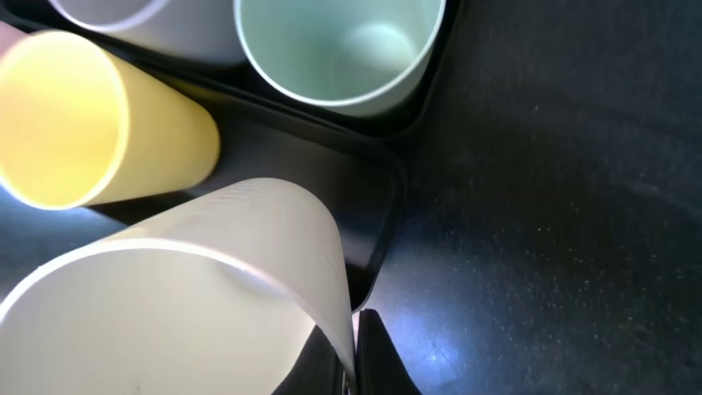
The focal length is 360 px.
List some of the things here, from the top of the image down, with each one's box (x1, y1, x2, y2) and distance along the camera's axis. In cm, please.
black plastic tray: [0, 0, 464, 137], 21.5 cm
yellow cup: [0, 31, 219, 210], 17.7 cm
black plastic tray: [92, 65, 406, 311], 21.1 cm

